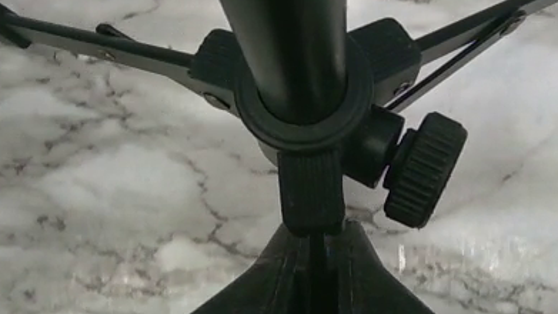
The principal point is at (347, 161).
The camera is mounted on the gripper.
Assuming the axes x right, y forward, z up, what is the location of the round knurled knob in cm relative to the camera? (1.8, 12.7, 0.2)
